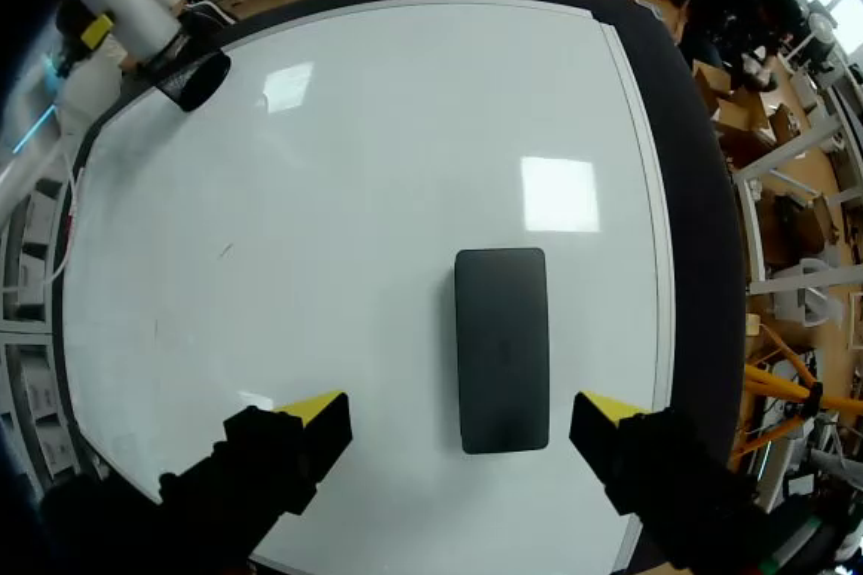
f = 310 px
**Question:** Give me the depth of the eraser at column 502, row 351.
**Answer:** 15.3 centimeters

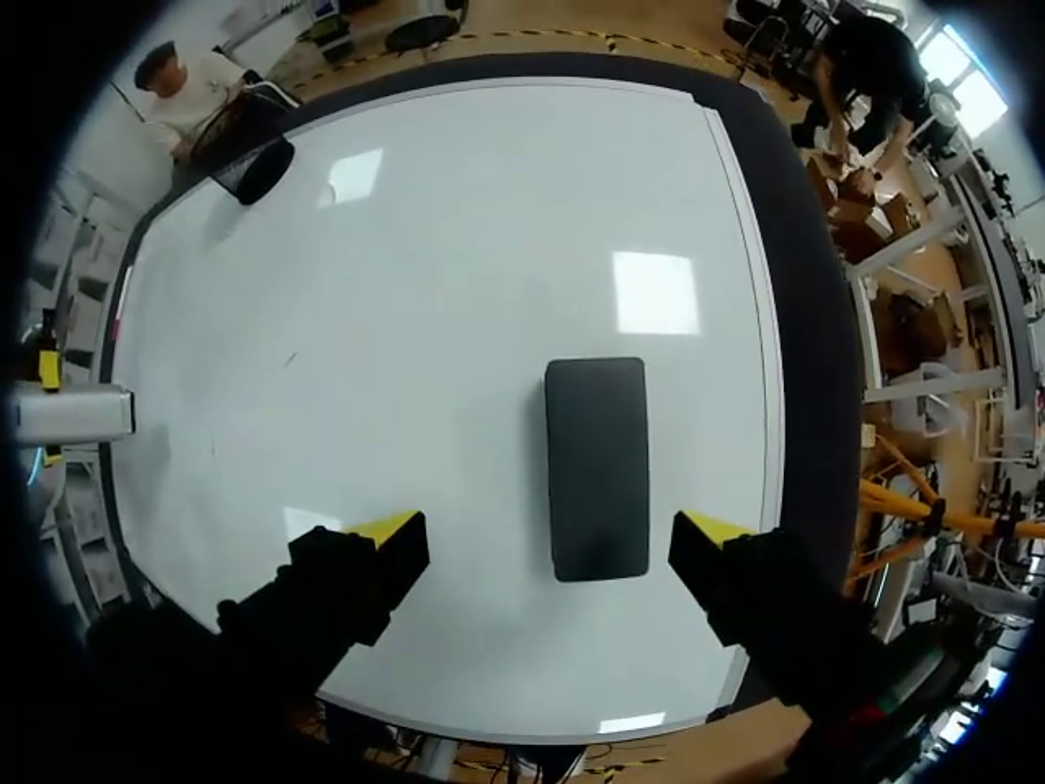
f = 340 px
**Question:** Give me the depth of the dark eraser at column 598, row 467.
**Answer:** 15.3 centimeters

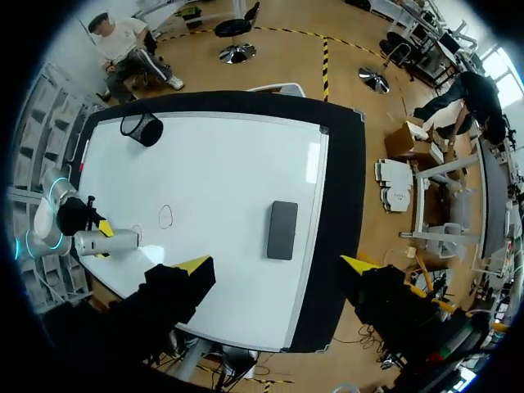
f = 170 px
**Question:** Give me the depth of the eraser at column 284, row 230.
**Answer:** 31.5 centimeters

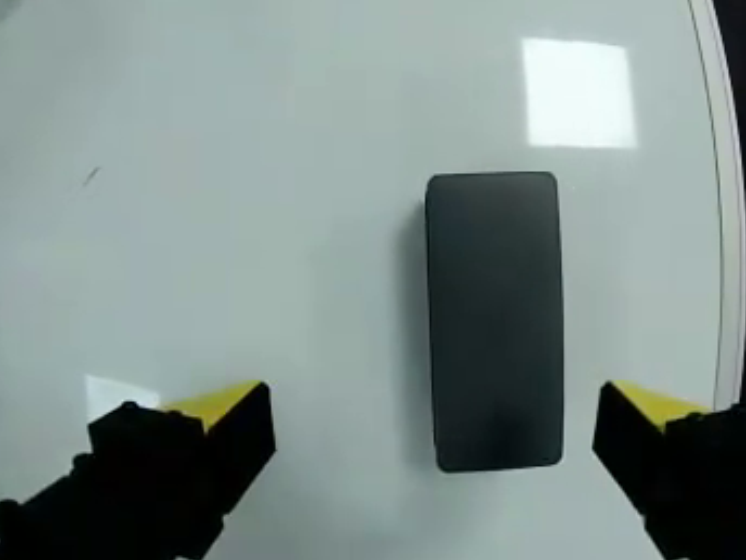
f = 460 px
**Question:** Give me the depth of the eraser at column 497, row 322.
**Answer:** 15.3 centimeters

